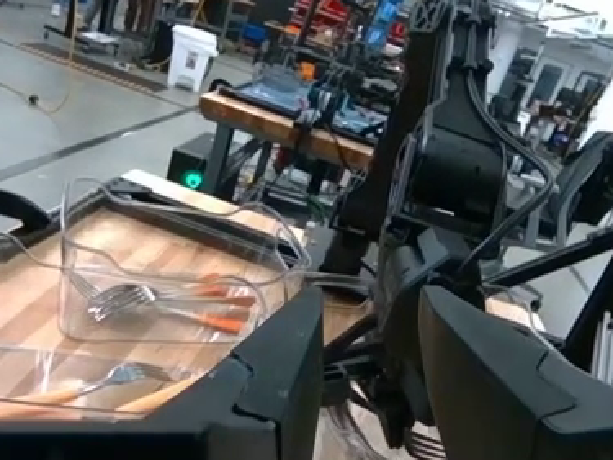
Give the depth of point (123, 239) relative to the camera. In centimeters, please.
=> 72 cm
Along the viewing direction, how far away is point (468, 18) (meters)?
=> 0.48 m
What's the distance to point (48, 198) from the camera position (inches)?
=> 104 in
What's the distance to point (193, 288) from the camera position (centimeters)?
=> 65 cm
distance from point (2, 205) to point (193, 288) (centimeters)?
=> 25 cm
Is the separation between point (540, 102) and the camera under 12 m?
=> yes
